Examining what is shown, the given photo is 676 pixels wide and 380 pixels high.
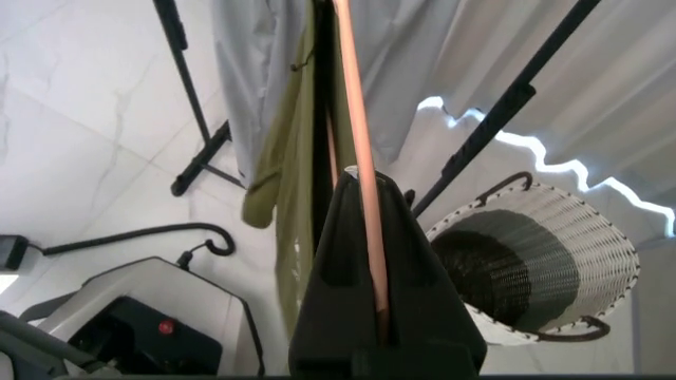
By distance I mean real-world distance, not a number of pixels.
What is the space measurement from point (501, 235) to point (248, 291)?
0.777 metres

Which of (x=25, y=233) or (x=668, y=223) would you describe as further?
(x=668, y=223)

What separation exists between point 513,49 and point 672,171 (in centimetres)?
76.2

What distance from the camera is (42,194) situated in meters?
1.064

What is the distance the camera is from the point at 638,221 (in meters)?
1.362

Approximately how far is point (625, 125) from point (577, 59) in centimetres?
32.5

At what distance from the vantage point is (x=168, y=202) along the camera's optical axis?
1.119 meters

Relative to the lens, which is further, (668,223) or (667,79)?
(668,223)

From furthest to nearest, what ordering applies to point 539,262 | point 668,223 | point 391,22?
point 668,223 > point 539,262 > point 391,22

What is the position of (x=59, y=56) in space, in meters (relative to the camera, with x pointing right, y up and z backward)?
(-1.068, 0.511, -1.309)

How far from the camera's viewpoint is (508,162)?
1393 millimetres

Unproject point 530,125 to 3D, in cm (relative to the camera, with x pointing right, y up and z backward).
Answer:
(79.6, 25.7, -137.6)

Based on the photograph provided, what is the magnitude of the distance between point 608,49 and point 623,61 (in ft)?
0.207

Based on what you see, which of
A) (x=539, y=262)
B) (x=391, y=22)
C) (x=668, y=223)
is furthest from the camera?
(x=668, y=223)

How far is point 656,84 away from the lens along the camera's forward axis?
3.345 feet

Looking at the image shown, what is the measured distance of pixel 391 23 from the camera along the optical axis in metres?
0.605

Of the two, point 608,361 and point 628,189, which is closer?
point 608,361

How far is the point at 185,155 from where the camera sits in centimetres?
120.4

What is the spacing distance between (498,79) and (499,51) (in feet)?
0.500

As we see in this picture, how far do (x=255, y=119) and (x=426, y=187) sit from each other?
79.9cm

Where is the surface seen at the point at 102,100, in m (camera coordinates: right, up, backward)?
(-0.859, 0.324, -1.252)

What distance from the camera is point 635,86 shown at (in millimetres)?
1043

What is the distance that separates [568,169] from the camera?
1415 mm
